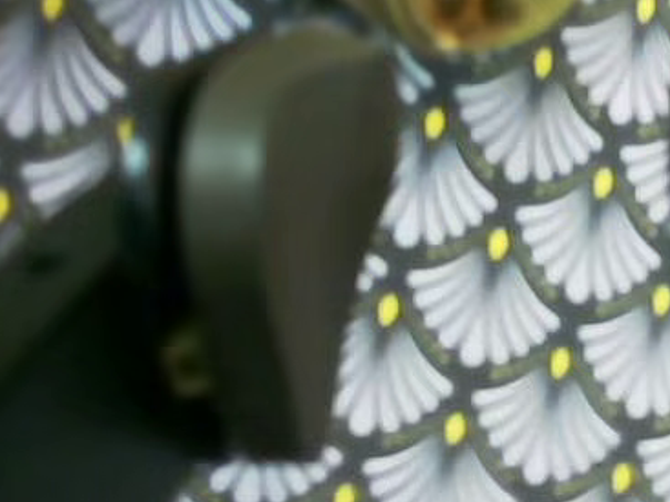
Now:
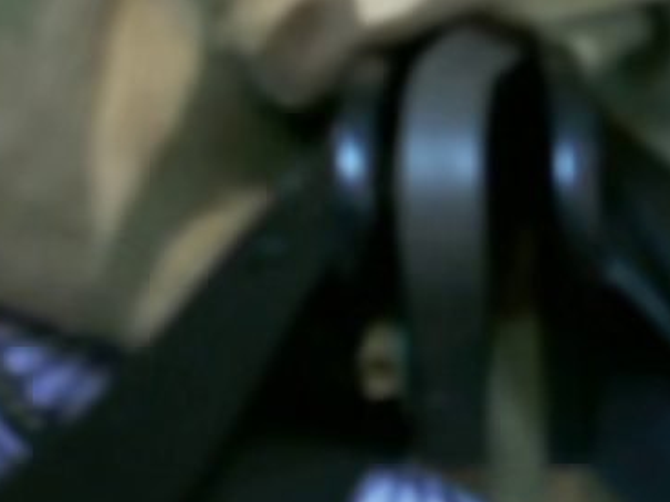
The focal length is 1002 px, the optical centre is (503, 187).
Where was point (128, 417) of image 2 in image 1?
on the gripper
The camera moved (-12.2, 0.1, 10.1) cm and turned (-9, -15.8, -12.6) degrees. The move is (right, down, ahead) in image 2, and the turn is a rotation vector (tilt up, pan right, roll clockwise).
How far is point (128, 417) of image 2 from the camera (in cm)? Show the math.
In image 1: it moves with the camera, so can't triangulate
Depth: about 6.7 cm
